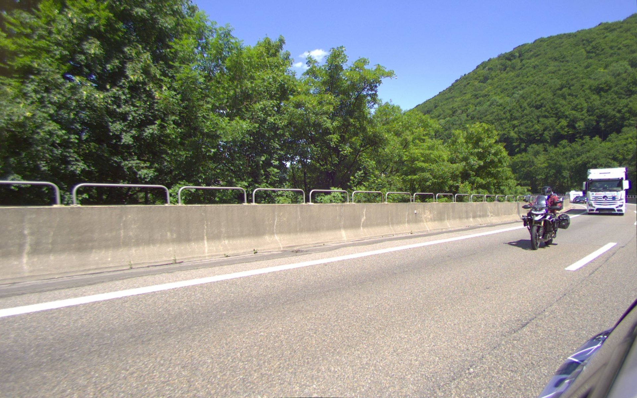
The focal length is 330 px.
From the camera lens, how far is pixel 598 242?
1060cm

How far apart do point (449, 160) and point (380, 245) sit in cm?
2411

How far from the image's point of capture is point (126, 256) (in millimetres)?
6382

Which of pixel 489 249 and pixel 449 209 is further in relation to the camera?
pixel 449 209

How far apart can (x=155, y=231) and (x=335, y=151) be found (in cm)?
1407

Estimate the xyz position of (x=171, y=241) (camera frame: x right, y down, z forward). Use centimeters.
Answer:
(-305, 96, 703)

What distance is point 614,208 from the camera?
90.9ft

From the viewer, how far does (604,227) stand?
15.6 m

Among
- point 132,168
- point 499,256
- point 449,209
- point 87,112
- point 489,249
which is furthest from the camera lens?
point 449,209

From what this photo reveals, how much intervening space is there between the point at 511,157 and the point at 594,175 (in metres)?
6.55

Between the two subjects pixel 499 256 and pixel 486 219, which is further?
pixel 486 219

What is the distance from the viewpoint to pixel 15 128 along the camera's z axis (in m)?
8.46

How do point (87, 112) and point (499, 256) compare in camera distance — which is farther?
point (87, 112)

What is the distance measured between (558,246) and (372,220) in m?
5.49

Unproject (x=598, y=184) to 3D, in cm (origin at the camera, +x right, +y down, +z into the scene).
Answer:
(2536, -92, 2937)

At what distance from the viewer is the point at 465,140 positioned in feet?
105

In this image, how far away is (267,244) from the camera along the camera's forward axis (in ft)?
27.9

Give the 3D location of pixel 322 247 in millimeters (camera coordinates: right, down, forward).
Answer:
(245, 1407, 9133)

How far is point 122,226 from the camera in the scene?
646 cm

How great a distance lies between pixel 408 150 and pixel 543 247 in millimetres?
17849

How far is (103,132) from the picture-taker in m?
11.0

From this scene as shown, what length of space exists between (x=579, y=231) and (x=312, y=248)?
12.2m

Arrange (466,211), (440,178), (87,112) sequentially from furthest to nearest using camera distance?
(440,178)
(466,211)
(87,112)
